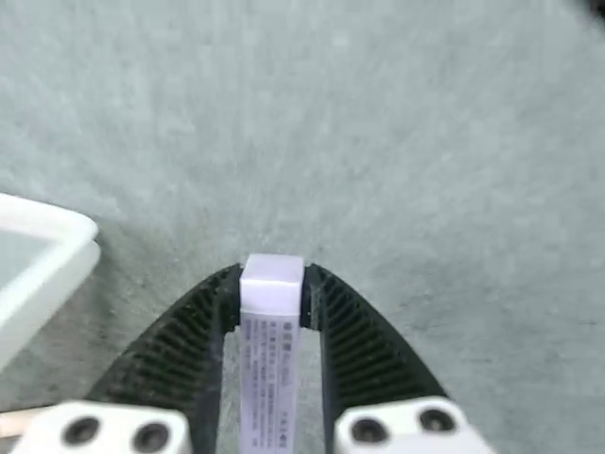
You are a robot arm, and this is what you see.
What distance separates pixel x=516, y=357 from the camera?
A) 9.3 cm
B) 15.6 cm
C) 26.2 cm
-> C) 26.2 cm
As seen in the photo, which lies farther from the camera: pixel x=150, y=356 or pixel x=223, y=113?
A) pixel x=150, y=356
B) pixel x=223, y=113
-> B) pixel x=223, y=113
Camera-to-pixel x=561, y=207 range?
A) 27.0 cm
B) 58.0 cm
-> A) 27.0 cm
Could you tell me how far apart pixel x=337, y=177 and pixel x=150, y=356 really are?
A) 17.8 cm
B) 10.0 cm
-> A) 17.8 cm
